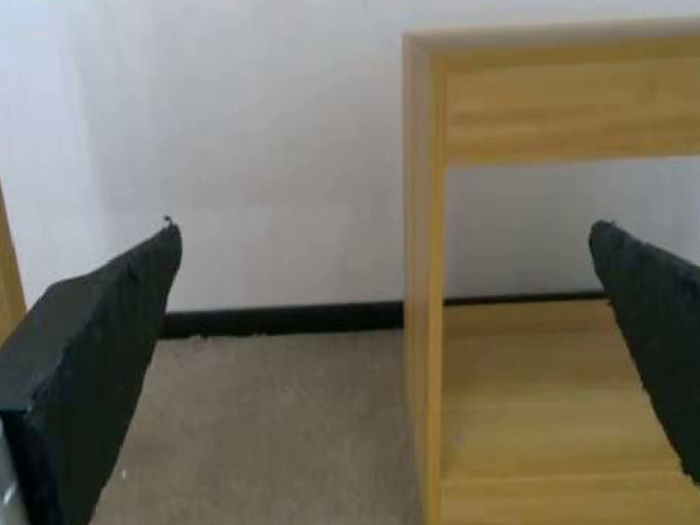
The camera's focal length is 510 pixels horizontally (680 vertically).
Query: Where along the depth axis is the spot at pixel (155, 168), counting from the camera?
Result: I'd say 102.0 cm.
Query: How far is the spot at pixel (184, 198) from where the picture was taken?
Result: The depth is 103.6 cm.
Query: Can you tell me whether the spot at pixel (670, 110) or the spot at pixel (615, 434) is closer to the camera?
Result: The spot at pixel (670, 110) is closest.
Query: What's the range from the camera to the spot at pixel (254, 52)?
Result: It's 95.3 cm away.
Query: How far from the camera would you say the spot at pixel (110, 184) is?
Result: Approximately 103.1 cm.
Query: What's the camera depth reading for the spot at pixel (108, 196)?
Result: 103.9 cm or so.
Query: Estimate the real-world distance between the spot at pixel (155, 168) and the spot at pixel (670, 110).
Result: Around 89.0 cm, point to point.
